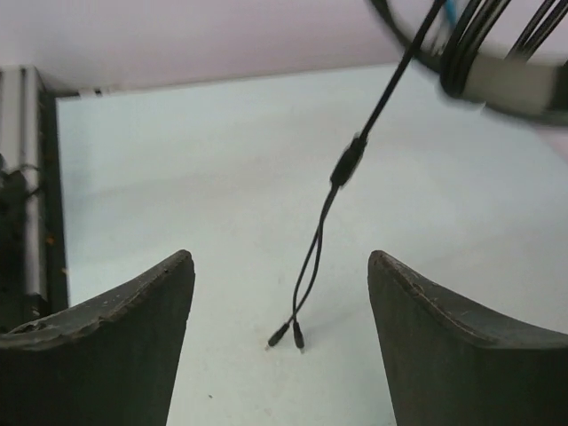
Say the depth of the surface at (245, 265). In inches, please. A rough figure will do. Around 16 inches
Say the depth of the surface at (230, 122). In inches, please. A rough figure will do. Around 21 inches
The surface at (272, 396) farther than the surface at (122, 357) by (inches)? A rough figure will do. Around 10 inches
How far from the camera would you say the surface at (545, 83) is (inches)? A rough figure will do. Around 6 inches
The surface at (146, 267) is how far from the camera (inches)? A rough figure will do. Around 15 inches
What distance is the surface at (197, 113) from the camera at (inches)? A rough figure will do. Around 21 inches
